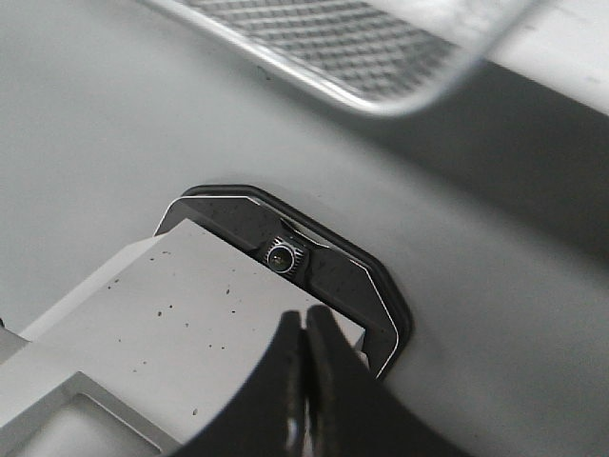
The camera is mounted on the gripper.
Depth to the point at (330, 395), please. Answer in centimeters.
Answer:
7.5 cm
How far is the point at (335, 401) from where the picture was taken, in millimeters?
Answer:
73 mm
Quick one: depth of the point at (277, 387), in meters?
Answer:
0.078 m
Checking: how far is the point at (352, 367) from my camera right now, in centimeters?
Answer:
8.4 cm
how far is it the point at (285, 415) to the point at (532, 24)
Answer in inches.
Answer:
8.0 in
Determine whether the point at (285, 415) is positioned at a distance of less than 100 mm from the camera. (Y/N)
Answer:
Y
